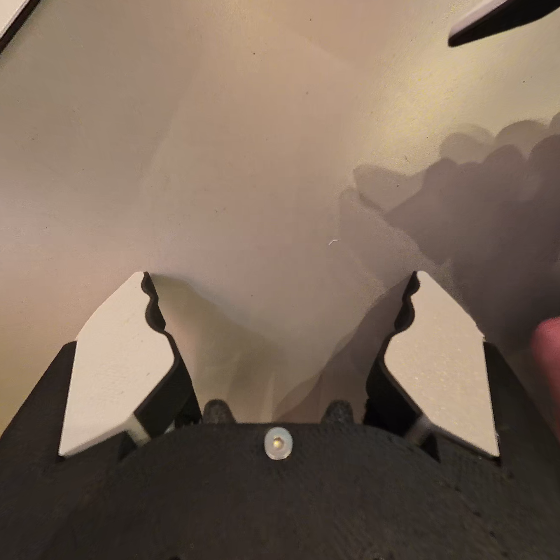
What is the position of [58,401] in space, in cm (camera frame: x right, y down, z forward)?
(-5.7, 3.1, 6.0)

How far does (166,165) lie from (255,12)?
111mm

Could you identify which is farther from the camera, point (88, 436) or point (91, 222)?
point (91, 222)

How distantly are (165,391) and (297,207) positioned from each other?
0.111m

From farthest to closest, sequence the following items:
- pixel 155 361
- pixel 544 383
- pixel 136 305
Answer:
1. pixel 544 383
2. pixel 136 305
3. pixel 155 361

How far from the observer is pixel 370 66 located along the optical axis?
0.143 meters

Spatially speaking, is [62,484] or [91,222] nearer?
[62,484]

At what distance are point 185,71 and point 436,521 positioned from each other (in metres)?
0.214

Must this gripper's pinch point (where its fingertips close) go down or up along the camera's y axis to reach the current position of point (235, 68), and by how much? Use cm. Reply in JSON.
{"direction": "up", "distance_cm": 11.8}

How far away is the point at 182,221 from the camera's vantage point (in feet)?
0.446

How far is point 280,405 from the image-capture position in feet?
0.420

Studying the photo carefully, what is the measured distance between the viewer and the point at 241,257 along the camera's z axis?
13.4cm

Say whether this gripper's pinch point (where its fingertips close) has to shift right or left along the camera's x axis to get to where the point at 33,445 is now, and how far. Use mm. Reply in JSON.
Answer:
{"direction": "left", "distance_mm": 55}

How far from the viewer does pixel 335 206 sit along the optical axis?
0.137 m

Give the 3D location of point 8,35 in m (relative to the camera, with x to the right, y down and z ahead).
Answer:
(-0.166, -0.150, 0.144)

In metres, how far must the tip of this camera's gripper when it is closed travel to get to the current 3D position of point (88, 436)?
0.110

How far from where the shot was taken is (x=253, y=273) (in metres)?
0.134

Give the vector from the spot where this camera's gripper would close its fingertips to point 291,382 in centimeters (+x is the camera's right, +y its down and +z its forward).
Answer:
(0.6, 6.7, -1.4)

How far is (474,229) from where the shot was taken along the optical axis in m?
0.135

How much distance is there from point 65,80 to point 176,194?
99 mm

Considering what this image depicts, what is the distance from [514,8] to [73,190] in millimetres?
212

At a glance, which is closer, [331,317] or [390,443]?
[390,443]

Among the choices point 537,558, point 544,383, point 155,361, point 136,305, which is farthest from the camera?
point 544,383

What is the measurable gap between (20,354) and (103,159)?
11.9cm

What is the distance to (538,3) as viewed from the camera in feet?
0.258

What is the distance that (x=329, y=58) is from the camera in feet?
0.469

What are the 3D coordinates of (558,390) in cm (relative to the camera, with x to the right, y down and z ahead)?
(11.3, 4.5, 9.5)
